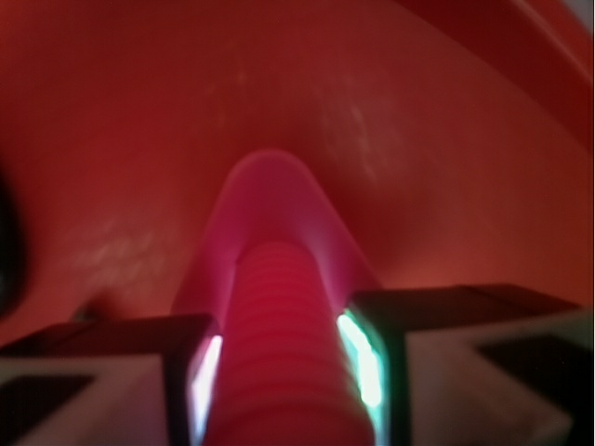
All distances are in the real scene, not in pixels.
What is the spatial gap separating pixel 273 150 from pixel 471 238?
0.256ft

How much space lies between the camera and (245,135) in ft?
0.323

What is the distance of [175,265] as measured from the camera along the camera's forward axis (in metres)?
0.113

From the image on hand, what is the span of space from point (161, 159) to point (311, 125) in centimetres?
5.1

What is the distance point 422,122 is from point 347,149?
26 mm

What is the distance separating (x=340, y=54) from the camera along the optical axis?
3.60 inches

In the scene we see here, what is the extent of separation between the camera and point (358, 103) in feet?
0.314

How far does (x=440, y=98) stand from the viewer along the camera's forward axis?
0.311 ft

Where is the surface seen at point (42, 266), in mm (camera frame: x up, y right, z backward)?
(-15, -93, -113)

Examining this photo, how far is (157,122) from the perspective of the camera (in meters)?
0.097

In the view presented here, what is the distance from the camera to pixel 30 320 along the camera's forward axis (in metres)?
0.124

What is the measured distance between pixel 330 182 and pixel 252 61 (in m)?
0.045

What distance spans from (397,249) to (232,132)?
0.232ft

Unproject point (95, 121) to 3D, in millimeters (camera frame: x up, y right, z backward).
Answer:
(35, -61, -97)

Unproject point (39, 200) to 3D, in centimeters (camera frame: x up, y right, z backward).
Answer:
(1.0, -8.8, -10.5)

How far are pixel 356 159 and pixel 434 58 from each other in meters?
0.039

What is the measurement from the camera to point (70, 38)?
0.089 m

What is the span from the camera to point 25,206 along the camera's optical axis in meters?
0.105
